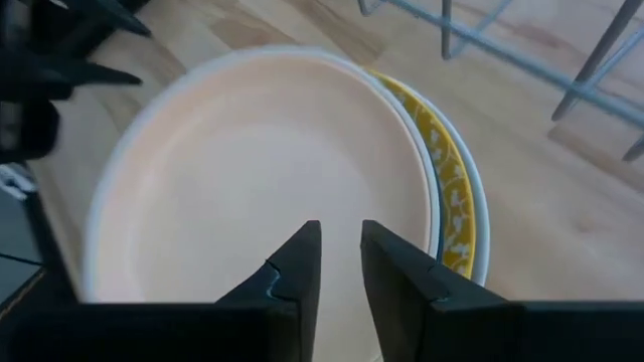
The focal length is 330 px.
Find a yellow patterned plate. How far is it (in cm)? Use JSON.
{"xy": [457, 212], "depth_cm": 15.6}
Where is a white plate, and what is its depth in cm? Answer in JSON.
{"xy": [269, 146], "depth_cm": 19.3}
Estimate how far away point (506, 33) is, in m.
0.229
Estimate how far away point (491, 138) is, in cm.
20.7
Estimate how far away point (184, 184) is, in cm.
20.0
